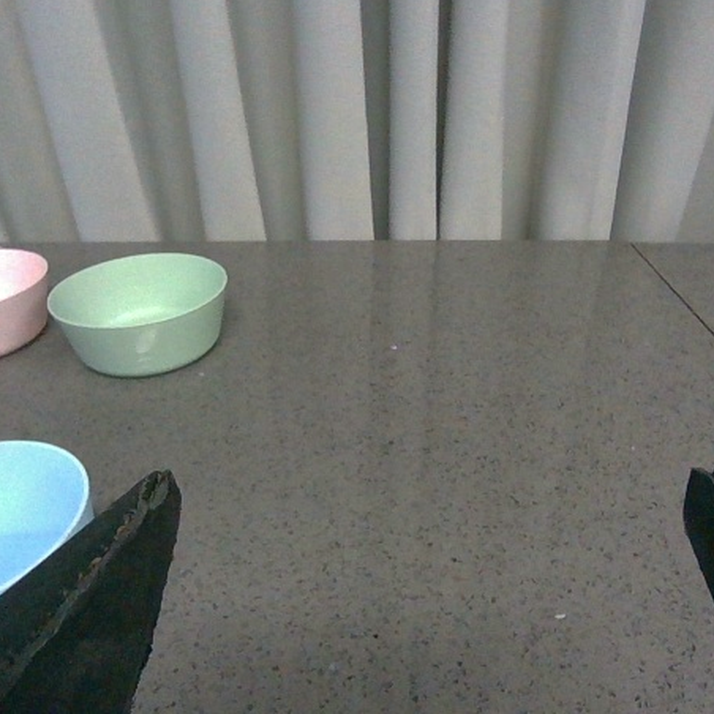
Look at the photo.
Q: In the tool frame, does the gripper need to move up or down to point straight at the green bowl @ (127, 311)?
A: down
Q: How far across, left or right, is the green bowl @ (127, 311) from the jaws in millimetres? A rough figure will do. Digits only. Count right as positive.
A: -190
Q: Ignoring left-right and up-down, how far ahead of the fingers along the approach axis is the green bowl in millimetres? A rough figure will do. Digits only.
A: 348
